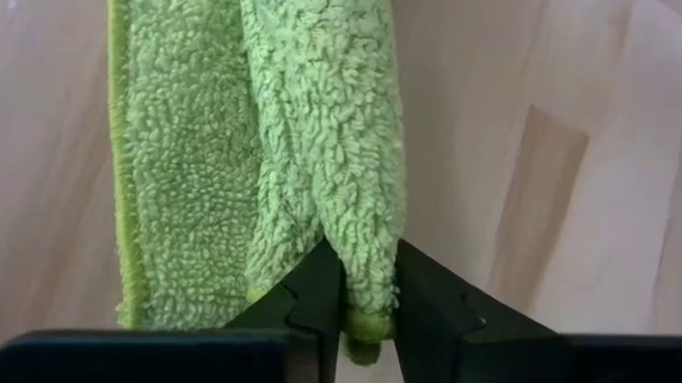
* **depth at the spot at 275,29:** 10.0 cm
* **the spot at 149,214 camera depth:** 10.7 cm
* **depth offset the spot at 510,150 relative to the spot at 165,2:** 2.6 cm
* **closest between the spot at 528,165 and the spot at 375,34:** the spot at 375,34
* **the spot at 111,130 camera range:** 10.4 cm
